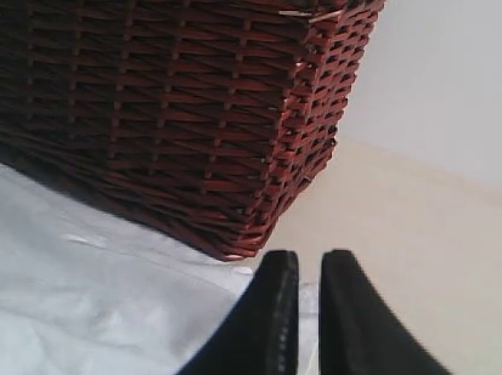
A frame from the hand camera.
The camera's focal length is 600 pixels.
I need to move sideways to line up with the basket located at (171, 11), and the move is 3.3 inches to the left.
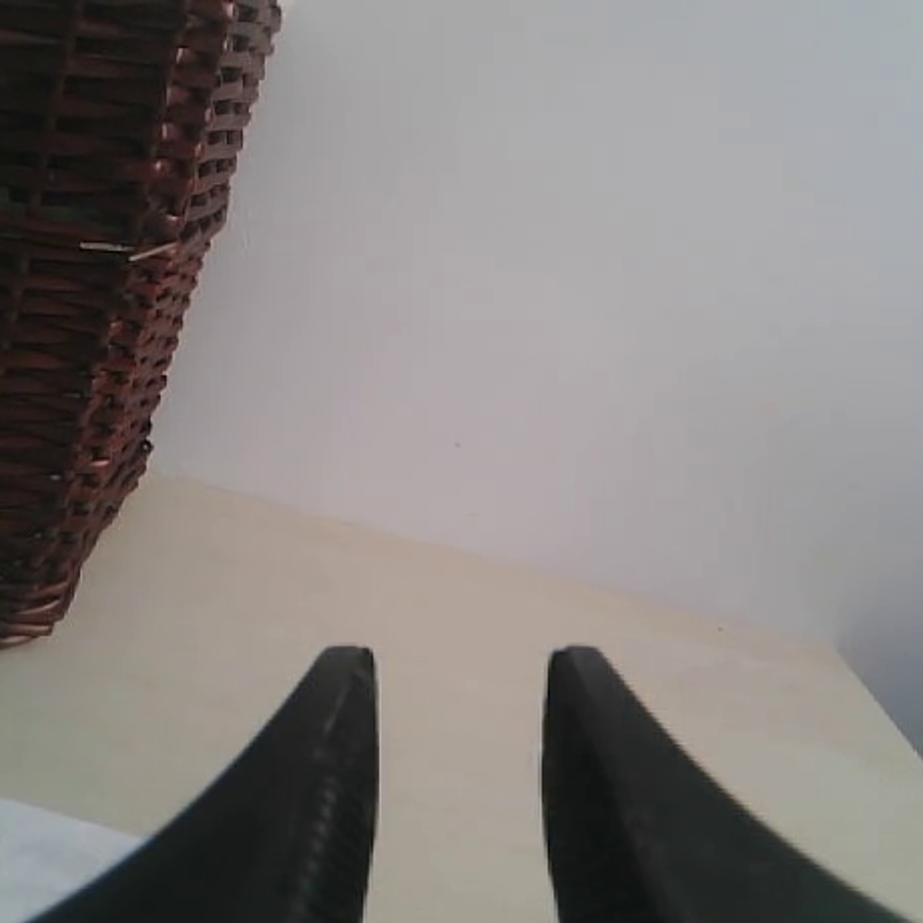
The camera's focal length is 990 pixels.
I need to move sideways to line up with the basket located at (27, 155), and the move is 6.4 inches to the left.
